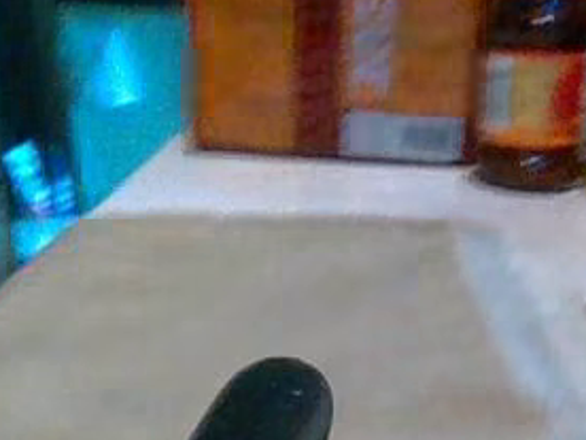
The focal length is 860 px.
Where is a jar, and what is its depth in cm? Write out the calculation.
Location: (542, 5)
Endpoints: (484, 72), (585, 82)
Apparent size = sqrt((585 - 484)^2 + (82 - 72)^2) = 101 px
True size: about 5.1 cm
Distance from the camera = focal length * true size / apparent size = 860 * 5.1 / 101 = 43.4 cm
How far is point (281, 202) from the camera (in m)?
0.416
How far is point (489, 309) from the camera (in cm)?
30.1
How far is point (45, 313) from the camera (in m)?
0.285
